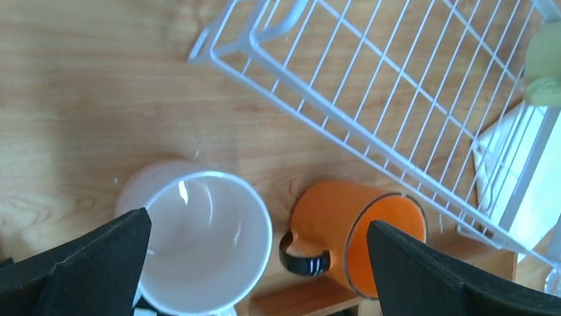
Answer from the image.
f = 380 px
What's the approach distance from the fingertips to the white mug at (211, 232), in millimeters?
Looks like 80 millimeters.
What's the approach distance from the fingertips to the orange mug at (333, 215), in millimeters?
Looks like 87 millimeters.
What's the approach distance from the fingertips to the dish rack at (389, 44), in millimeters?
Looks like 261 millimeters.
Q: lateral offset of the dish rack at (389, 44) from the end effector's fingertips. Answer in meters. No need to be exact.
From here, 0.13 meters to the right.
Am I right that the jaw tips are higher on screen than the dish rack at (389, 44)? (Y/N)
N.
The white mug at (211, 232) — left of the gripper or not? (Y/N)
Y
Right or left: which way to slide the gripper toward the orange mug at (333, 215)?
Pretty sure it's right.
